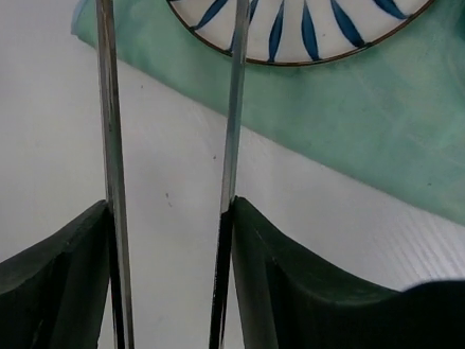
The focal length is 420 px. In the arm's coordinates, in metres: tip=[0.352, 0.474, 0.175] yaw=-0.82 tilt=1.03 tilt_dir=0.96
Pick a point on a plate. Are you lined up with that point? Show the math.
Plate: pixel (323, 5)
Where the gripper would land if lowered vertically: (248, 202)
Offset right in the picture ≈ 0.054 m
Offset up in the picture ≈ 0.121 m
Picture right, in the arm's axes = (cos(yaw), sin(yaw)) = (cos(-0.82), sin(-0.82)) = (0.682, -0.731)
Picture up, in the arm's axes = (-sin(yaw), cos(yaw)) = (0.731, 0.682)
Move = offset right × picture right + offset up × picture up = 0.054 × (0.682, -0.731) + 0.121 × (0.731, 0.682) = (0.125, 0.043) m
Target = tip + move = (0.352, 0.474) + (0.125, 0.043) = (0.477, 0.517) m
Length of the move = √(0.125² + 0.043²) = 0.132 m
Lined up (within 0.02 m)? 0.132 ≥ 0.02, so no
